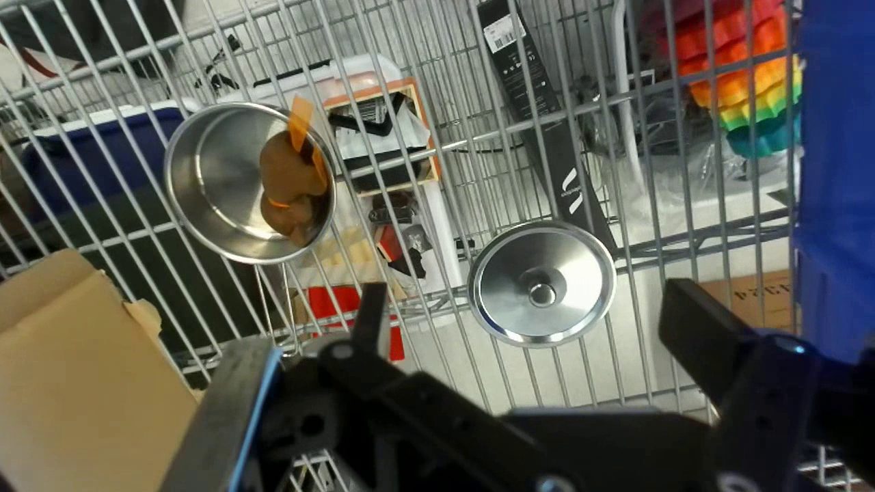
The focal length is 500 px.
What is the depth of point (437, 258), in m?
0.800
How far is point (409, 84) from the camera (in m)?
0.639
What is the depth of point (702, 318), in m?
0.137
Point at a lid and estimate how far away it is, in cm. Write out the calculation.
Pixel: (542, 279)
Edge pixels: (468, 283), (614, 283)
Apparent span = 614 - 468 = 146 px
Real span: about 9.7 cm
Distance from the camera = focal length * real span / apparent span = 500 * 9.7 / 146 = 33.2 cm
